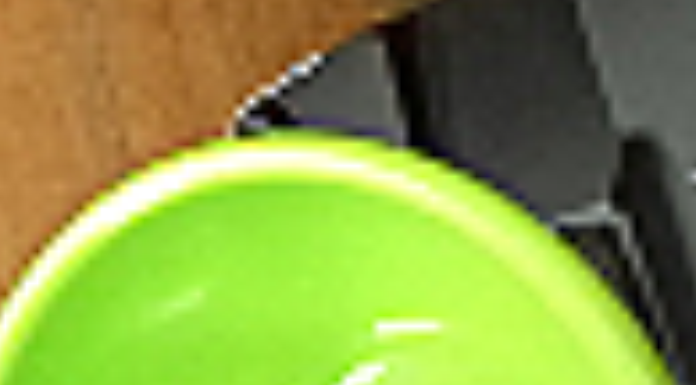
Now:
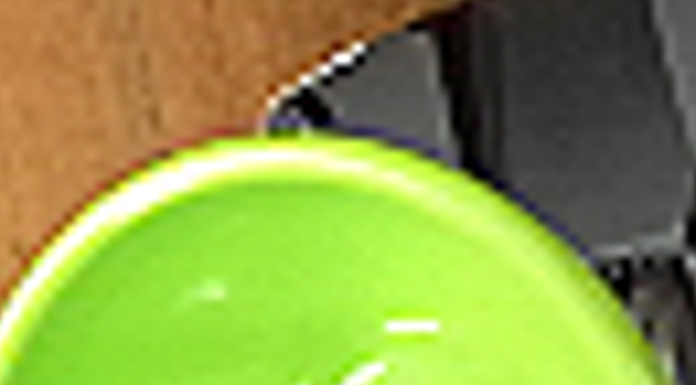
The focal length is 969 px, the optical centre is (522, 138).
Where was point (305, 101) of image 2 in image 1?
[269, 110]
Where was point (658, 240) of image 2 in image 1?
[588, 204]
